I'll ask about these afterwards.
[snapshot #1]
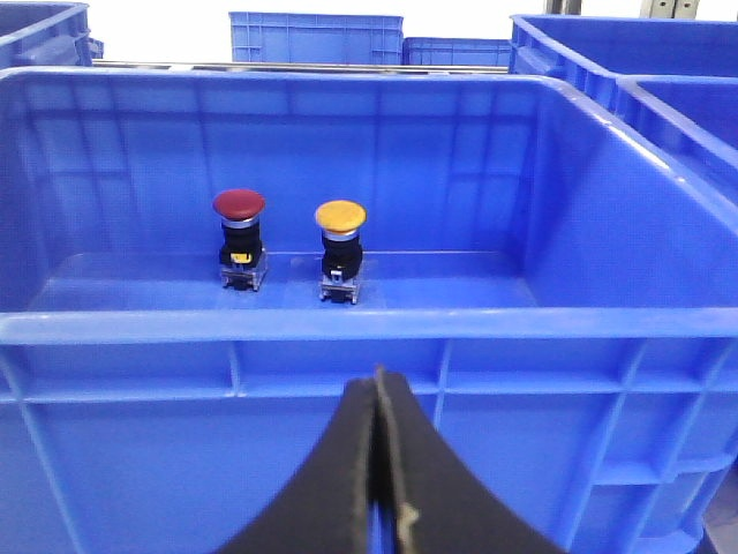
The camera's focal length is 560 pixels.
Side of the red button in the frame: left.
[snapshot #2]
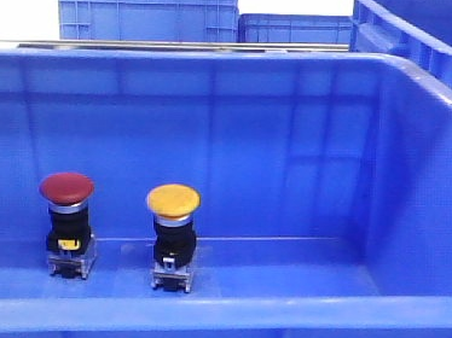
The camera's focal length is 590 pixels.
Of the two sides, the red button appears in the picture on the left.
